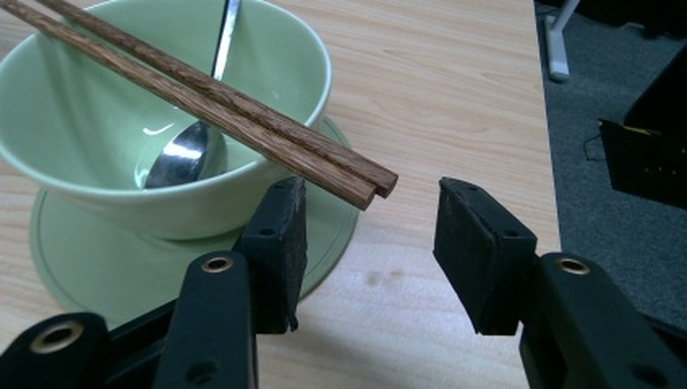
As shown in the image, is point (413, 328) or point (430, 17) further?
point (430, 17)

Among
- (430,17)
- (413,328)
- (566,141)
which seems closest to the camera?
(413,328)

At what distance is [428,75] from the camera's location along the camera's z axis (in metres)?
0.257

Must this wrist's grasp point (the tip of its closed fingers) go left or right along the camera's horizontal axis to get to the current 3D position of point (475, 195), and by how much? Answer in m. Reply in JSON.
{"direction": "right", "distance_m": 0.025}

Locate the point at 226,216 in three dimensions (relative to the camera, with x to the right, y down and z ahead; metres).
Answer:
(-0.042, 0.008, 0.126)

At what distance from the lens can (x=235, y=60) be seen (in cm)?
18.4

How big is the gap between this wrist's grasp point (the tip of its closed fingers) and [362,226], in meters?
0.067

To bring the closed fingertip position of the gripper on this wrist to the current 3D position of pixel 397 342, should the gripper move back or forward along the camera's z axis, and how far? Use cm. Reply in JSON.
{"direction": "forward", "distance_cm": 3.4}

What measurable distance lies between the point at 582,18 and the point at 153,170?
2161 mm

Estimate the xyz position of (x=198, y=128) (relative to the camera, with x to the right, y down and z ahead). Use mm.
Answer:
(-67, -30, 163)

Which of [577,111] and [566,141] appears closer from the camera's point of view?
[566,141]

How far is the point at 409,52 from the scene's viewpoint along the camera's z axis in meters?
0.273

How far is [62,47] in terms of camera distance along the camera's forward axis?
0.145 meters

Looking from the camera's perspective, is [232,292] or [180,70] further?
[180,70]

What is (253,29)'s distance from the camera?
0.570 ft

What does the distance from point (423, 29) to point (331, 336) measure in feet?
0.842

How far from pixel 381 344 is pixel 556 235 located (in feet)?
0.364

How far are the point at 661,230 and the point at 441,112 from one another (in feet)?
3.810

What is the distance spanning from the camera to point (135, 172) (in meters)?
0.176

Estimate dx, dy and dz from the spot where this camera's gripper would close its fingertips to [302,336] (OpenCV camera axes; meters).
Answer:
(-0.026, 0.052, 0.033)

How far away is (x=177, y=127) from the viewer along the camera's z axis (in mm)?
191

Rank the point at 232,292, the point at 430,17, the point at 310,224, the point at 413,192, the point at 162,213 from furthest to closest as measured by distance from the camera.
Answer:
the point at 430,17 → the point at 413,192 → the point at 310,224 → the point at 162,213 → the point at 232,292

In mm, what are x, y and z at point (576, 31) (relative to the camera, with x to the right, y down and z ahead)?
(1088, -760, 1630)

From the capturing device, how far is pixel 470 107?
24.0 centimetres

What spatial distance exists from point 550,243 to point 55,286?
0.230 m

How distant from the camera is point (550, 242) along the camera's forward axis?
0.181m

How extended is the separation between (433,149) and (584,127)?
131.8 centimetres
